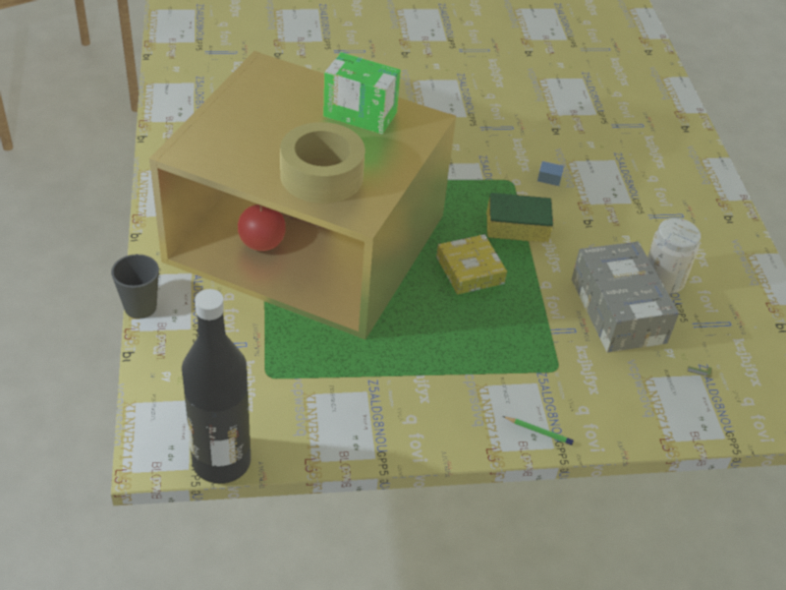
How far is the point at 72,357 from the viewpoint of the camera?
253.4 centimetres

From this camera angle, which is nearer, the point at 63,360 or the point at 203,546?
the point at 203,546

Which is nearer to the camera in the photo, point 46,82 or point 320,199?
point 320,199

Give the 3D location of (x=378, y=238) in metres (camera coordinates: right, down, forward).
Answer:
(-0.019, -0.075, 1.443)

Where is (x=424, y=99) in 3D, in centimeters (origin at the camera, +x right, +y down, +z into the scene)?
(5.8, -35.3, 196.9)

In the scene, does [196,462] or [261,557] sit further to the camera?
[261,557]

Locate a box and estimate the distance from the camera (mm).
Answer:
(361, 92), 1532 mm

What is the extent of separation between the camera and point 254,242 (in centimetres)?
161.8

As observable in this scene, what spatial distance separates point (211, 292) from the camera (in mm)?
1195

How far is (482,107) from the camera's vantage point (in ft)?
6.447

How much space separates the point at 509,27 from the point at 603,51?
192mm

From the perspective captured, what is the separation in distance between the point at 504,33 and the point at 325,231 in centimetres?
68.5

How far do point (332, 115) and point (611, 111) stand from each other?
0.636 meters

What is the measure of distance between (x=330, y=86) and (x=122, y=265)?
388 mm

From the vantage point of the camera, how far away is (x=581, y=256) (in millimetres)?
1625

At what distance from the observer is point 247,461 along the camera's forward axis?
54.46 inches

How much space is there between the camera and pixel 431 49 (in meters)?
2.081

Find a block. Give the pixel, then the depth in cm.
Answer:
[550, 173], 181.4 cm

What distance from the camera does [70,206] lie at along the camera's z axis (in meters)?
2.886
